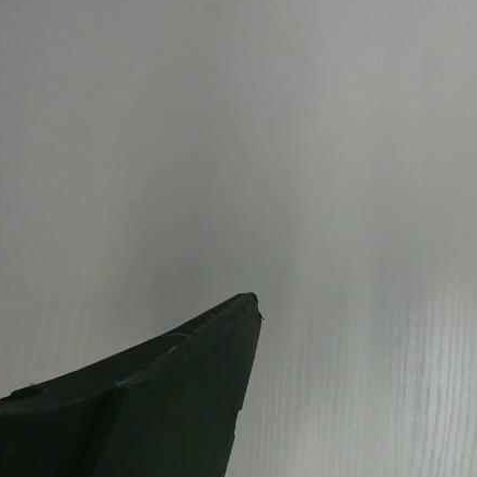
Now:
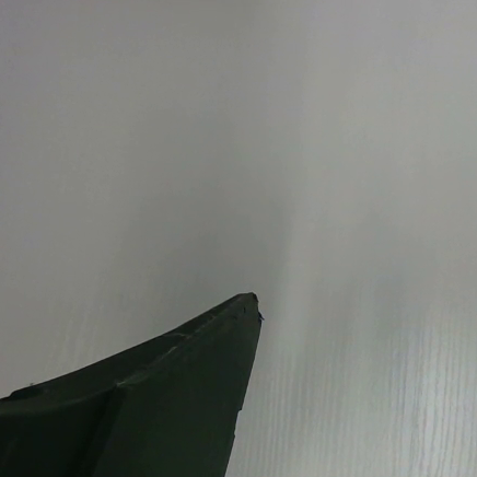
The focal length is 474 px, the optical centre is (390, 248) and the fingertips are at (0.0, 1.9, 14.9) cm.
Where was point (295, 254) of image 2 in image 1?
[296, 242]
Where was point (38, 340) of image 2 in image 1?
[29, 336]
